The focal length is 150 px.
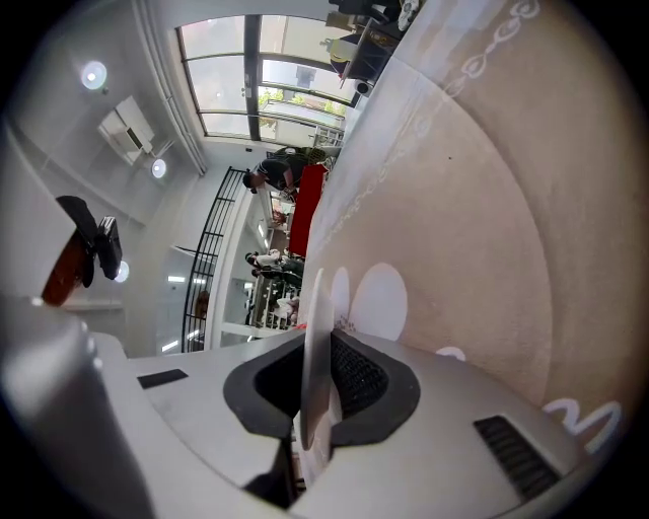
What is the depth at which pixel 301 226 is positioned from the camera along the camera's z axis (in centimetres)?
122.5

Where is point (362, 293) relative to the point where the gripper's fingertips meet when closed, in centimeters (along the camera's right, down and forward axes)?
(3.7, -2.0, 1.9)

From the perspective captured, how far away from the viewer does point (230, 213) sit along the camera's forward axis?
4.431m

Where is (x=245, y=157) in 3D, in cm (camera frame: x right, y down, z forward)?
(-263.7, -316.0, 416.5)

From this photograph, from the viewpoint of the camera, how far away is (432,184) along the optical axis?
0.069m

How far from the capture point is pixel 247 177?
1.630 metres

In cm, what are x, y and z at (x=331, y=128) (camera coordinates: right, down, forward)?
(10.7, -333.9, 337.6)

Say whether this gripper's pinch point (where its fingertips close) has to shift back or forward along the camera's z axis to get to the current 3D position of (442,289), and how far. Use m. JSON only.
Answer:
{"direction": "back", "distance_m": 0.048}

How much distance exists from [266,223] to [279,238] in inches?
39.66

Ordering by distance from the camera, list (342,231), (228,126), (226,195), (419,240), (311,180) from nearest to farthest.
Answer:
(419,240) < (342,231) < (311,180) < (228,126) < (226,195)

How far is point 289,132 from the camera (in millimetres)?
3602

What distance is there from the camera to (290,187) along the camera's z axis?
1.683m

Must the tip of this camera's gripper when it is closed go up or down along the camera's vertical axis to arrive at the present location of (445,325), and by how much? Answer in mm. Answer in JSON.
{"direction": "up", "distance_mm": 22}

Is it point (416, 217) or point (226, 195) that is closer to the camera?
point (416, 217)

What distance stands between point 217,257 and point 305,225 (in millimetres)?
4360

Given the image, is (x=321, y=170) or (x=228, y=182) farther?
(x=228, y=182)

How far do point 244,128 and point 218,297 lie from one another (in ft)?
16.324

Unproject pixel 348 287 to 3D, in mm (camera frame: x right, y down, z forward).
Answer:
(22, 34, 155)

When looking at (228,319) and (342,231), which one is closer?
(342,231)

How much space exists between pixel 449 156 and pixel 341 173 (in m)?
0.218

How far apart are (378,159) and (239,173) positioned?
6180 mm

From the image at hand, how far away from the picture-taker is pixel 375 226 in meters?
0.123

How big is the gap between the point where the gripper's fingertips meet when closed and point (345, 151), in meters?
0.275

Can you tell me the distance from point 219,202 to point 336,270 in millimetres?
5765

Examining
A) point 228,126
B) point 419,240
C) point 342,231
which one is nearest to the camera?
point 419,240

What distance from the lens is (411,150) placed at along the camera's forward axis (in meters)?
0.085

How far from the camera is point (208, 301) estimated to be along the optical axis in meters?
3.884
